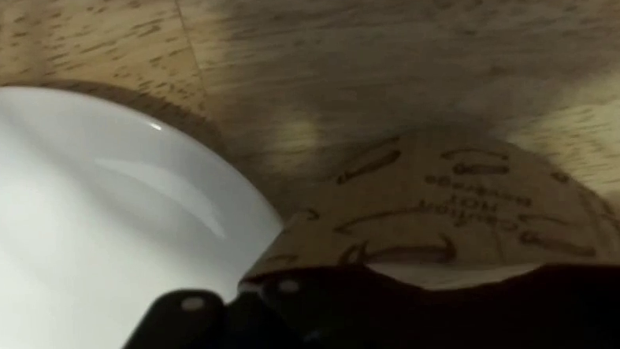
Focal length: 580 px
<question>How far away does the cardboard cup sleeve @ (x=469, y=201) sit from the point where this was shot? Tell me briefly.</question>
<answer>13.5 cm.</answer>
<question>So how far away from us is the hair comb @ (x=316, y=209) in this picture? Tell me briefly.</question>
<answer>No hair comb in view, so I can't say.</answer>
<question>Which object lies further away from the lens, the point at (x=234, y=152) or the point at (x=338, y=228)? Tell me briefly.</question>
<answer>The more distant is the point at (x=234, y=152).</answer>
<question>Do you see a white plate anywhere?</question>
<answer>Yes.</answer>
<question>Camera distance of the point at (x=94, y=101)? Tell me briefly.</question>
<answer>It's 17.3 cm away.</answer>
